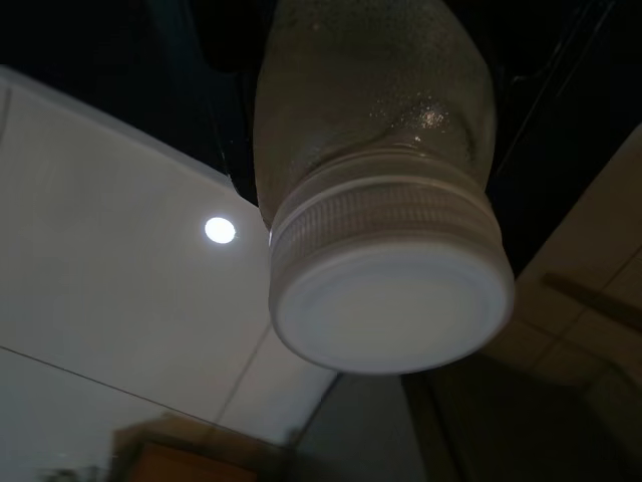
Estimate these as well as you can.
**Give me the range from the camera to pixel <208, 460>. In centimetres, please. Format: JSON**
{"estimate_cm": 89.2}

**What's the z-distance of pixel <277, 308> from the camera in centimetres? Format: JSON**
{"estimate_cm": 6.5}

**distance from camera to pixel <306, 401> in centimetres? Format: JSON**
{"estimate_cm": 90.0}

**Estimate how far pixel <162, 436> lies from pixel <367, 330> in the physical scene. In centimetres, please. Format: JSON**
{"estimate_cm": 98.9}

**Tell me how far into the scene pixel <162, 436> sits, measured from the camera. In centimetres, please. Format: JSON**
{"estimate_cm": 88.9}

